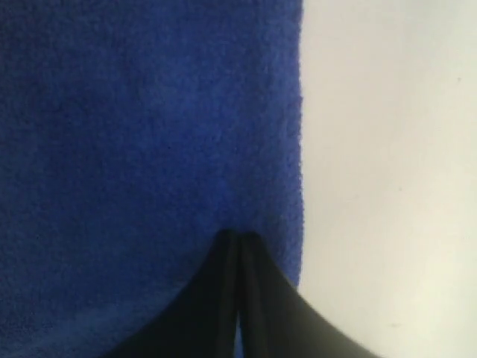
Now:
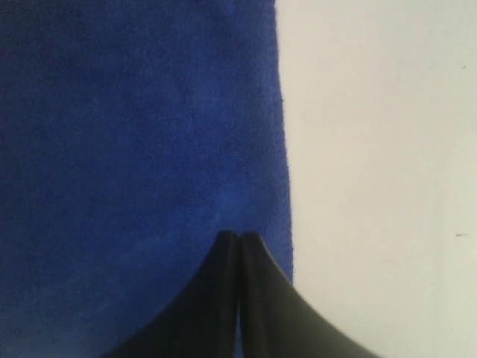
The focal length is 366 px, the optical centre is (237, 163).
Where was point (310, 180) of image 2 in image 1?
[321, 204]
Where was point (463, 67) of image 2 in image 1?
out of view
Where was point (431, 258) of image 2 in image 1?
[468, 298]
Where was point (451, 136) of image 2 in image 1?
out of view
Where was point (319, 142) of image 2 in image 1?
[342, 147]
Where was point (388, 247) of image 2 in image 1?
[418, 289]
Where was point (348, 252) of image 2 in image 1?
[363, 297]
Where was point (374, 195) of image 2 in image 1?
[411, 223]
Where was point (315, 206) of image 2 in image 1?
[325, 239]
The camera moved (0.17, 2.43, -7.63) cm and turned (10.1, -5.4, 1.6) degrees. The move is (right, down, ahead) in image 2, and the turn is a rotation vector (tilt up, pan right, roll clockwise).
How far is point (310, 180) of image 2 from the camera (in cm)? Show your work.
Same point in image 1: (321, 204)
Lens distortion: small
With the camera's turn undone = (321, 204) rotated by (-10.1, 5.4, -1.6) degrees = (364, 270)
Shift in y = 270 - 180 = 90 px
Pixels from centre = 270 - 163 = 107 px
Depth = (focal length · move down - pixels from centre · move ahead) / shift = (366 · 2.43 - 107 · (-7.63)) / 90 = (889.38 - (-816.41)) / 90 = 1705.79 / 90 = 19.0 cm
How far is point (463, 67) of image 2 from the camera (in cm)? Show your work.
Same point in image 1: out of view, so can't triangulate
Depth ≈ 18.6 cm
